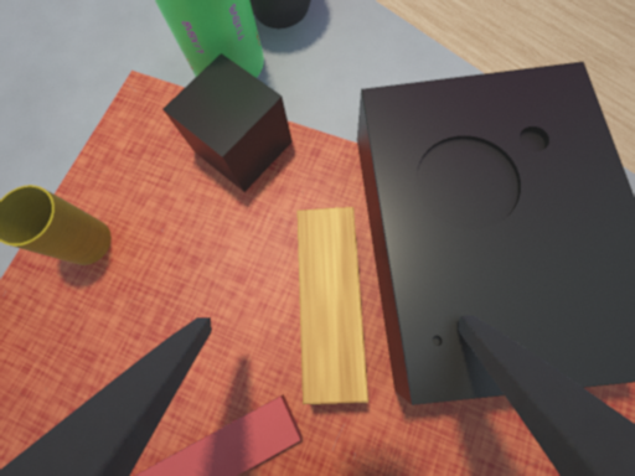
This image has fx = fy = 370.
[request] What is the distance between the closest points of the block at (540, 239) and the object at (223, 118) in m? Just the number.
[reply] 0.04
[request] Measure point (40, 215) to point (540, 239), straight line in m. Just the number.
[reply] 0.28
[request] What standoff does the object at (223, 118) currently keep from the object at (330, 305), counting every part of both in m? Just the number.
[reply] 0.05
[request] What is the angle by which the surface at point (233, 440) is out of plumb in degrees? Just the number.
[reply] 90
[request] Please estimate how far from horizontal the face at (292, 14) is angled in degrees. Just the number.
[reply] 73
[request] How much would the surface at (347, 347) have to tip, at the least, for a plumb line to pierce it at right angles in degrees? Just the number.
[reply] 0
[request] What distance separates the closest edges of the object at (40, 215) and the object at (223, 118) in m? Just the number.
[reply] 0.07
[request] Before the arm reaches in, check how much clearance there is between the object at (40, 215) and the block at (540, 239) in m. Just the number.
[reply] 0.17
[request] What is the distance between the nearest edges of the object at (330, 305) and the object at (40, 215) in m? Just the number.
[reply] 0.13
